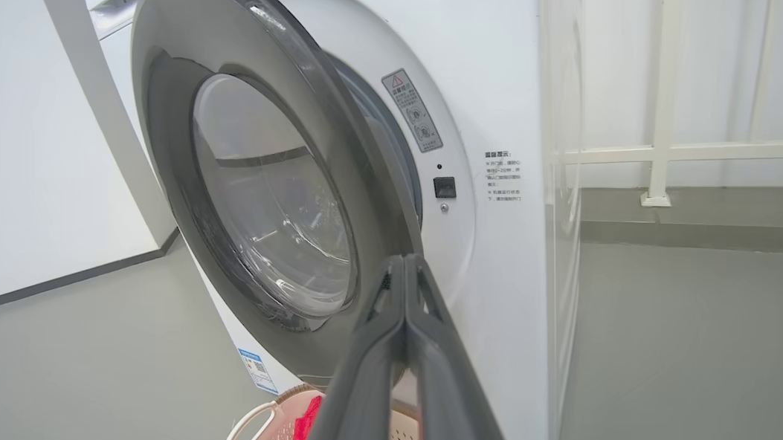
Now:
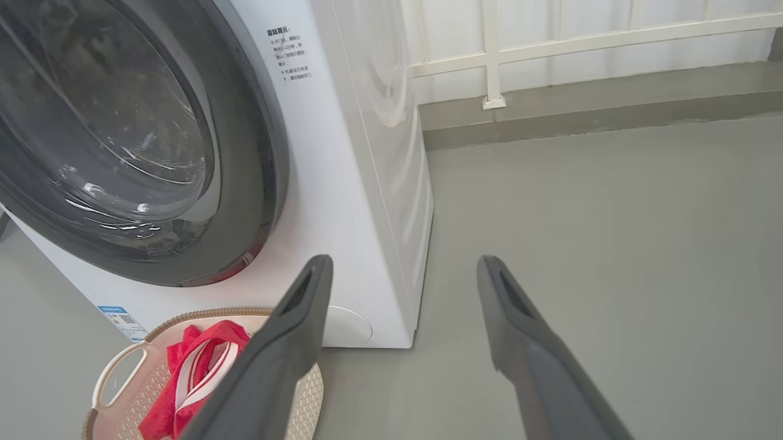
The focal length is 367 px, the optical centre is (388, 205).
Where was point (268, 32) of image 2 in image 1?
[486, 154]
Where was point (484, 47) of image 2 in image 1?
[651, 141]
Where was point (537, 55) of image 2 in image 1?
[717, 155]
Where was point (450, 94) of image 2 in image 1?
[600, 182]
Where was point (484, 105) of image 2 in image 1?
[643, 201]
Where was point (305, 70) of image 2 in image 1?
[516, 194]
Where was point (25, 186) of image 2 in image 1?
[217, 239]
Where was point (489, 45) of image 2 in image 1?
[657, 139]
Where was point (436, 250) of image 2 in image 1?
[581, 369]
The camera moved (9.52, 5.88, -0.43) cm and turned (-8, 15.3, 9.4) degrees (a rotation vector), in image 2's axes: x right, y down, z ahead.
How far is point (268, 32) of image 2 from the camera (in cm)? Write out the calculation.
In image 1: (486, 154)
Lens distortion: small
Corrected for the turn = (486, 154) rotated by (8, -15.3, -9.4) degrees = (374, 95)
Parallax in x = 374 - 268 = 106 px
Pixels from centre = 374 - 388 = -14 px
Depth = (focal length * move right - pixels from centre * move ahead) / parallax = (367 * 9.52 - (-14) * (-0.43)) / 106 = (3493.84 - 6.02) / 106 = 3487.82 / 106 = 32.9 cm
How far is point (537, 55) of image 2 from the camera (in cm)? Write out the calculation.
In image 1: (717, 155)
Lens distortion: too large to triangulate
Depth ≈ 104.3 cm
